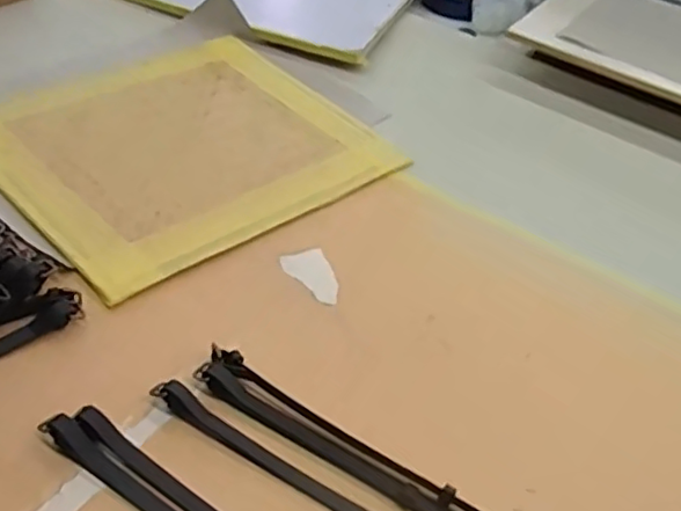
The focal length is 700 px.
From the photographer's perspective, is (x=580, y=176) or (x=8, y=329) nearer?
(x=8, y=329)

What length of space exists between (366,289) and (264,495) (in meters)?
0.27

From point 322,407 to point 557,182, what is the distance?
0.68m

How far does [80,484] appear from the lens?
50.0cm

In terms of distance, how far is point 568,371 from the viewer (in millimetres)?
686

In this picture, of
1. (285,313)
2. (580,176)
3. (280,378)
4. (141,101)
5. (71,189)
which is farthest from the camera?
(580,176)

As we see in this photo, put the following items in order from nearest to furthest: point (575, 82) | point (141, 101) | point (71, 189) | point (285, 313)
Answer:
point (285, 313) < point (71, 189) < point (141, 101) < point (575, 82)

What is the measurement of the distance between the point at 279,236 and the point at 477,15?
0.85m

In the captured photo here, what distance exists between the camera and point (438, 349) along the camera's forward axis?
690 millimetres

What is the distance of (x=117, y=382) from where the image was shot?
0.58 m

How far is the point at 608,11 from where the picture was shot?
50.57 inches

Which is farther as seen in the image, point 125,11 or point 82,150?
point 125,11

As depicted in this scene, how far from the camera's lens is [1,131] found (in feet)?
2.74

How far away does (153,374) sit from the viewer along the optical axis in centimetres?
58.8

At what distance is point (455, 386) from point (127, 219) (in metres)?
0.38

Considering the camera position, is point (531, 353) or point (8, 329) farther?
point (531, 353)

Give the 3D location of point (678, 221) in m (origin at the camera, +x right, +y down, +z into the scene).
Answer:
(0.495, -0.046, 1.088)

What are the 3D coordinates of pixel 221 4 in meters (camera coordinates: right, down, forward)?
(-0.197, -0.404, 1.138)

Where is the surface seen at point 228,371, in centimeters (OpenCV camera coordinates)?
(-10.1, 10.3, 60.5)

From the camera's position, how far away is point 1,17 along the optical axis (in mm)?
1067

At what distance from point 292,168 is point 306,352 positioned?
32.0 centimetres

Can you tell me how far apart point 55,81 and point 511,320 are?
686mm

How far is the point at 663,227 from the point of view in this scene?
43.03 inches
